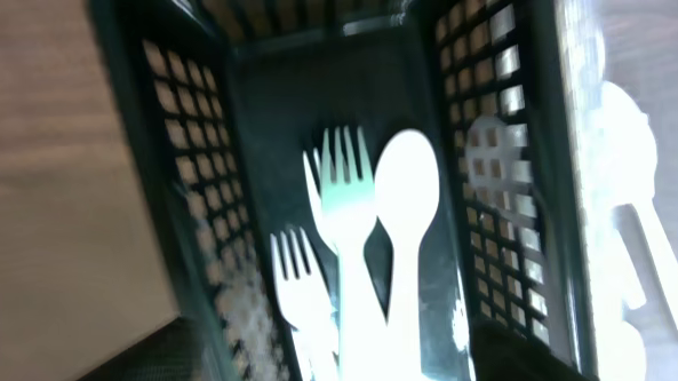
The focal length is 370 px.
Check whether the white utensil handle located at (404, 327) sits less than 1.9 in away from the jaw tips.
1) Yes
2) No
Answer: 2
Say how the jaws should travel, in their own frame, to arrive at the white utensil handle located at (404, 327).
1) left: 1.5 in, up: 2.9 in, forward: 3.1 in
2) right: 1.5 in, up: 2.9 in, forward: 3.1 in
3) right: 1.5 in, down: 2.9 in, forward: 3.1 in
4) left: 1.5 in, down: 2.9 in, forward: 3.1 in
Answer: 3
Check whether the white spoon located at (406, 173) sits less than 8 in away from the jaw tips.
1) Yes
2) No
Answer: 1
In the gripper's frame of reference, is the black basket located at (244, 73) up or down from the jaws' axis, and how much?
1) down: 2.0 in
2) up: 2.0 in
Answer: 2
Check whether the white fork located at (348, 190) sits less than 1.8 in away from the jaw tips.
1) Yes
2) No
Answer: 2
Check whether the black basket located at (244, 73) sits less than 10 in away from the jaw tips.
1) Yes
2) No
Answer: 1
